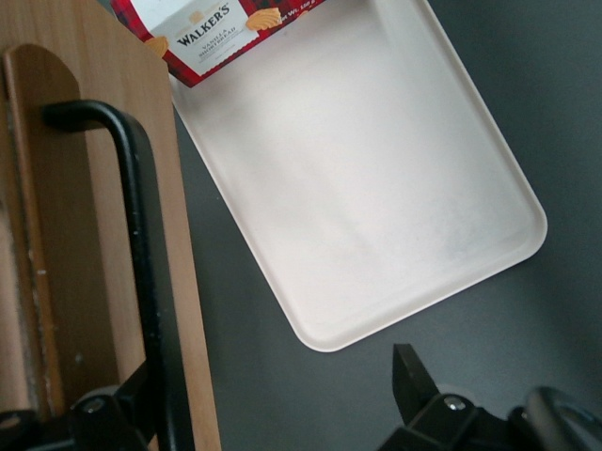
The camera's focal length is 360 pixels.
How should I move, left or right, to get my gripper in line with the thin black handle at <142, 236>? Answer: The answer is left.
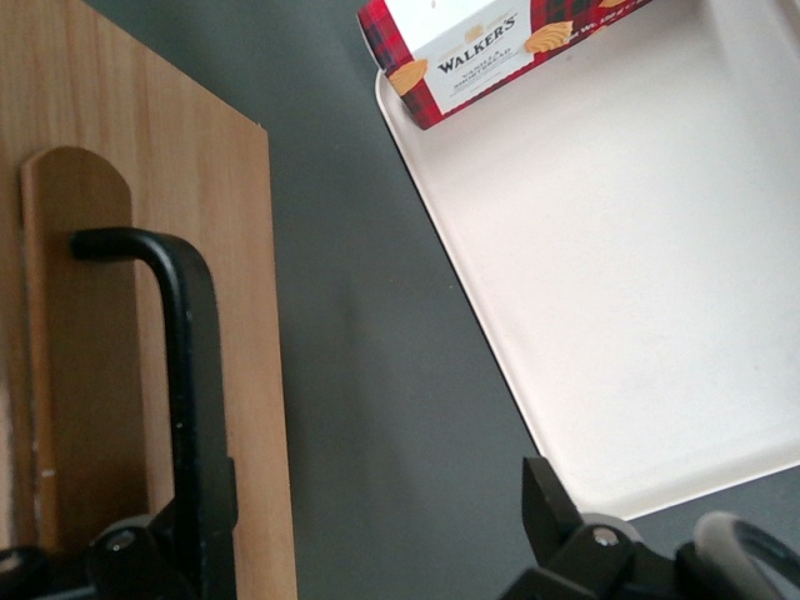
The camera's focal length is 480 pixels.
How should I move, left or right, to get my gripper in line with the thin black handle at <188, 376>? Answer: The answer is left.
